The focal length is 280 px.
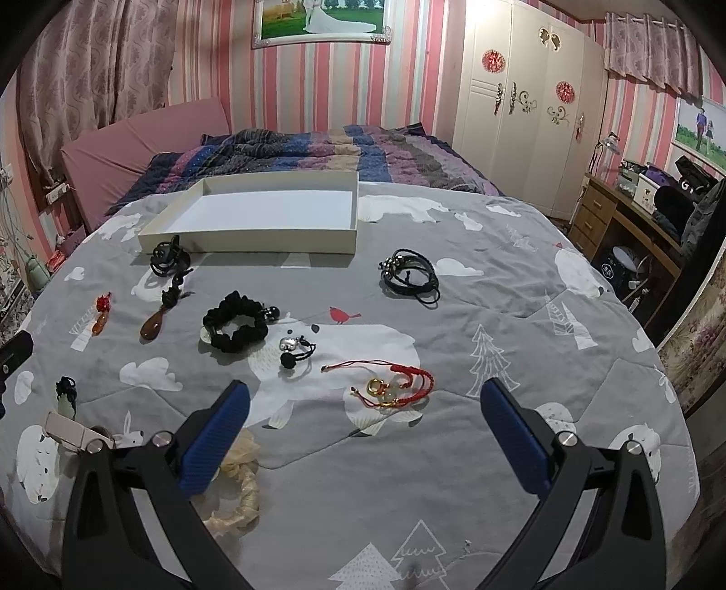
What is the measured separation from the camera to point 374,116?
2.404m

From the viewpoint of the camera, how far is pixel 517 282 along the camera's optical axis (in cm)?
32.6

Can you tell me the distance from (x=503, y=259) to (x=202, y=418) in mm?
395

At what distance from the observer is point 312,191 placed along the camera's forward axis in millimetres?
498

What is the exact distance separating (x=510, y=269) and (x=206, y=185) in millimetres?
590

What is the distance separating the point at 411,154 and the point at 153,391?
5.770 feet

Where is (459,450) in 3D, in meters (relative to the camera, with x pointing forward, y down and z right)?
(0.175, 0.112, 0.070)

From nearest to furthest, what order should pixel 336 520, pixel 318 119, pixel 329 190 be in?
pixel 336 520, pixel 329 190, pixel 318 119

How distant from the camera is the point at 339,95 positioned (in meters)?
2.244

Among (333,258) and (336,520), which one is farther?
(333,258)

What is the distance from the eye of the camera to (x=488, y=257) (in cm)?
36.6

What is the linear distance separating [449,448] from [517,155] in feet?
8.797

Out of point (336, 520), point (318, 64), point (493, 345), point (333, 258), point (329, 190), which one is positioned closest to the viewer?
point (336, 520)

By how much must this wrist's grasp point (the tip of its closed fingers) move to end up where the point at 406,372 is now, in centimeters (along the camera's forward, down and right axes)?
(8.7, 2.3, 3.3)

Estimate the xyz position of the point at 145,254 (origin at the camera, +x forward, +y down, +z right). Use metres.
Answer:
(0.335, -0.069, -0.339)

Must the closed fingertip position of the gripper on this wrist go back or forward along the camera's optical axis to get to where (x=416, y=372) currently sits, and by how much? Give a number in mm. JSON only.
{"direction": "forward", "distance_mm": 81}

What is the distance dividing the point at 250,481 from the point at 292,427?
5.3 cm

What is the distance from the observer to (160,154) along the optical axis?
4.225 feet

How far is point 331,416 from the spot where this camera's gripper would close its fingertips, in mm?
85

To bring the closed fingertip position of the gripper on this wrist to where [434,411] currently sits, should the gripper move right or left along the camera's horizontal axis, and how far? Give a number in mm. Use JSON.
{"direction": "right", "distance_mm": 54}

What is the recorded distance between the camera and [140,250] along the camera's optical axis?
341 mm

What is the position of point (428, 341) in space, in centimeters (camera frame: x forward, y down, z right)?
(25.2, 3.9, 6.0)

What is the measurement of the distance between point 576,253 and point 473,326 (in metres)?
0.340

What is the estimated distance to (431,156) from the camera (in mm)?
1579

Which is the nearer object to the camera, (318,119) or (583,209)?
(583,209)

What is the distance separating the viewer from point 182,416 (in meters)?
0.175

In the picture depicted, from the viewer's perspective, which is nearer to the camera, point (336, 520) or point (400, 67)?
point (336, 520)
